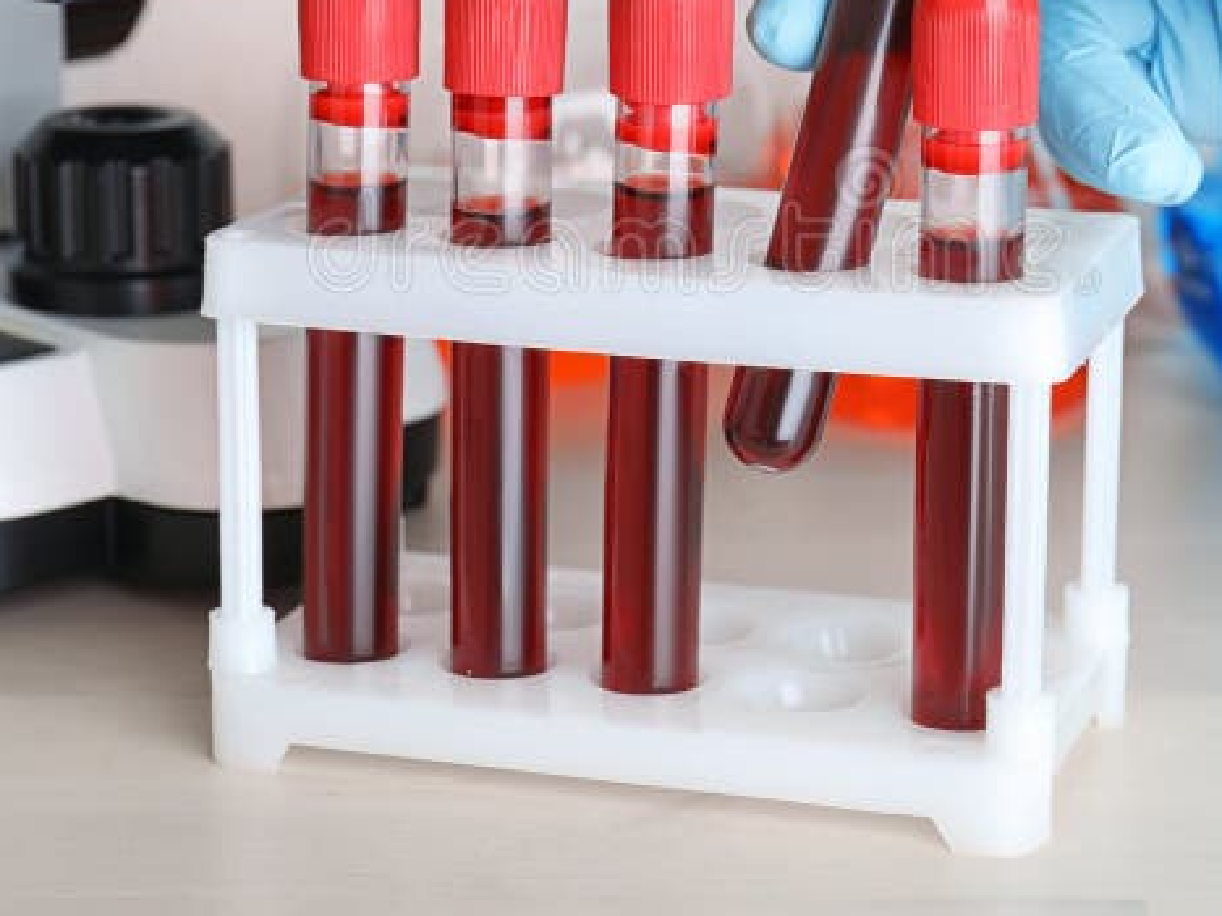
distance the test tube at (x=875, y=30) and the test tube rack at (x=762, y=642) 9.5cm
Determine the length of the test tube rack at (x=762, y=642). 12.3cm
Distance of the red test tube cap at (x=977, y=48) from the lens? 52.9cm
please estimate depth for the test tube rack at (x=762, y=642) 58.3cm
